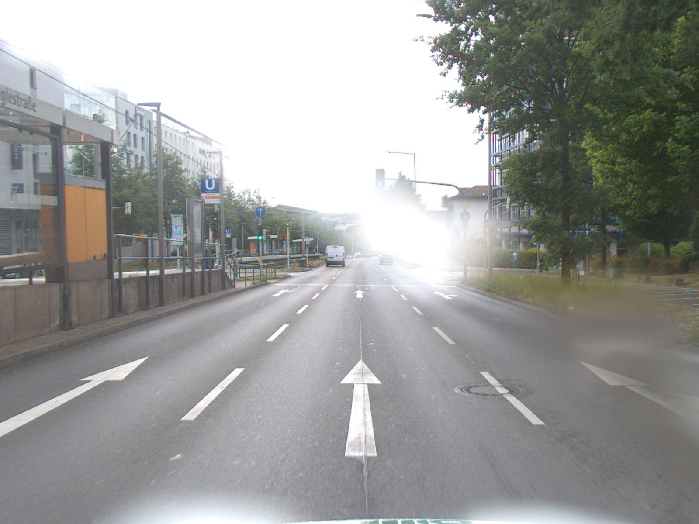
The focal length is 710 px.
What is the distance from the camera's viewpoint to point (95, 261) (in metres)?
14.1

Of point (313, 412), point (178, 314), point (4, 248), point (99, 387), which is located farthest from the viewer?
point (178, 314)

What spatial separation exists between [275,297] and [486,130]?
8.68m

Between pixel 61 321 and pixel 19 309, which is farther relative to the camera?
pixel 61 321

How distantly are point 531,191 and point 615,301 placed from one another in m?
4.36

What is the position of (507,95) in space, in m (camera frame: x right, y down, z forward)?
(4.72, -4.74, 20.85)

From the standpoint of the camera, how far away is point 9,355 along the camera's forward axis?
9.51 meters

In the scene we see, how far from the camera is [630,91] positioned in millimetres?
20766

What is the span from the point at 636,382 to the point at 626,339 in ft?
14.0

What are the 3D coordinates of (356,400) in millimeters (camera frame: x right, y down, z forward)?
(77, 1380, 7410)

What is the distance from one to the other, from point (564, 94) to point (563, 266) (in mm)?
5099

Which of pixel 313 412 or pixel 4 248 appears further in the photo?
pixel 4 248

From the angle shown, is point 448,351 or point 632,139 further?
point 632,139

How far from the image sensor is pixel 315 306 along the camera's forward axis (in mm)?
20067

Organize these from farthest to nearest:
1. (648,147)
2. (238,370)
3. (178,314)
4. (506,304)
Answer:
(648,147) → (506,304) → (178,314) → (238,370)

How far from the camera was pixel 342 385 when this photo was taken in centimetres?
826

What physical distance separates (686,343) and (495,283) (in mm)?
16774

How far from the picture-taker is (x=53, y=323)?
12203 mm

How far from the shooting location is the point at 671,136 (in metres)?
23.7

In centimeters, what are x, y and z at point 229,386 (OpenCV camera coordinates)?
(-136, 135, 809)

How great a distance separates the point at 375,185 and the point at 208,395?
33.2 m

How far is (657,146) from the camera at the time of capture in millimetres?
29711

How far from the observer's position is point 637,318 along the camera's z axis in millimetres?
15557
